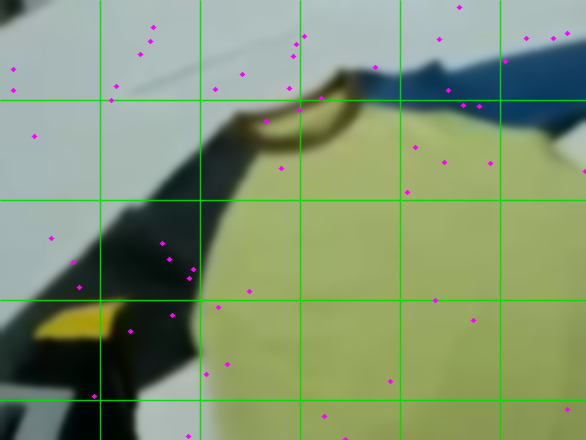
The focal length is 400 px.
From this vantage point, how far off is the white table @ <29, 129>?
roughly 18.4 in
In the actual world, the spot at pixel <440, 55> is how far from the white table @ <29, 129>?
roughly 21.9 in
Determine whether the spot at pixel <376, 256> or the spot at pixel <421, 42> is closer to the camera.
the spot at pixel <376, 256>
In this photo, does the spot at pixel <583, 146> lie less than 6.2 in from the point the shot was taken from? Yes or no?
no
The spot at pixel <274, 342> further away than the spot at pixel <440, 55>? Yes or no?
no
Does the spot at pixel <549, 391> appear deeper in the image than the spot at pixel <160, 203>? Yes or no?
no
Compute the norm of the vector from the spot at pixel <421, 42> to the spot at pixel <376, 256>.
roughly 11.9 in
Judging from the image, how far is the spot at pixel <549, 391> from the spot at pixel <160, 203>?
roughly 13.2 in
